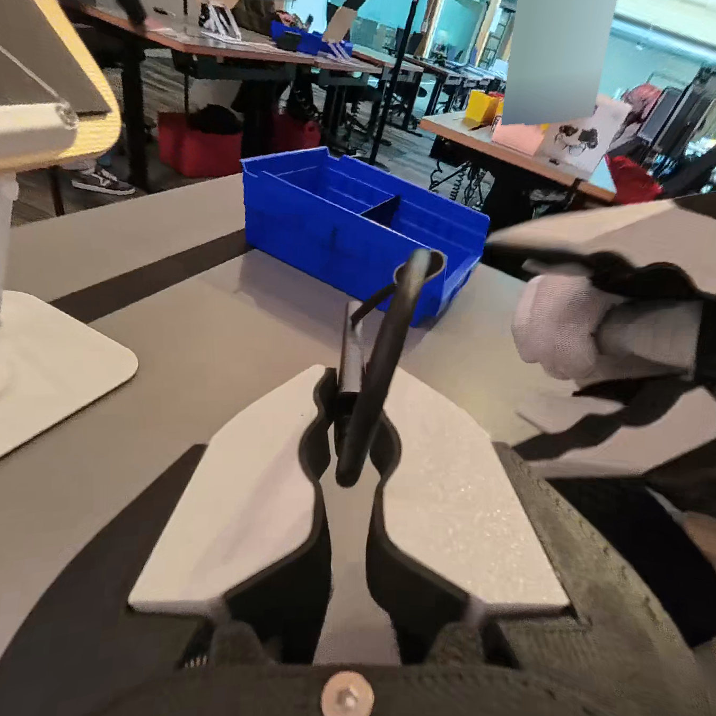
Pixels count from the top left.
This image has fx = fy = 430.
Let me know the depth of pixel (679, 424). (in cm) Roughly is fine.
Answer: ~16 cm
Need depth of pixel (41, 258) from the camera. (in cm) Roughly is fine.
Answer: ~46 cm
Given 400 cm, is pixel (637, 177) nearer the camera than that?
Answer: yes
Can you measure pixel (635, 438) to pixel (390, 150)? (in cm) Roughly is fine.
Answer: ~537 cm
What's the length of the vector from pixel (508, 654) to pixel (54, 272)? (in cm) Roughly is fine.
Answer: ~52 cm
